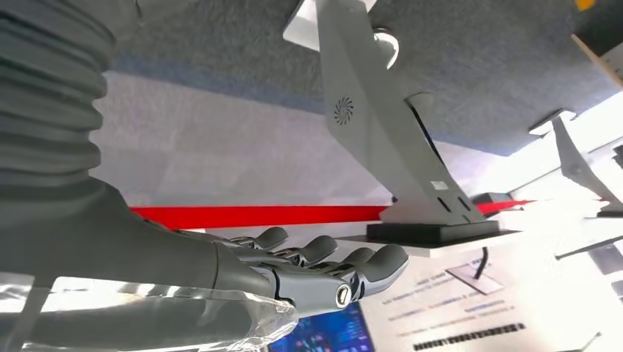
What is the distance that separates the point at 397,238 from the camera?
31.39 inches

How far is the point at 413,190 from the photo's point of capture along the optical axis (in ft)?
2.699

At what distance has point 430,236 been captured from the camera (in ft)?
2.354

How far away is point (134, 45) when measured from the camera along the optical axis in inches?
45.40

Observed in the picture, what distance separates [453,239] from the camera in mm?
723

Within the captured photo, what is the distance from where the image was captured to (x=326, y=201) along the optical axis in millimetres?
3062
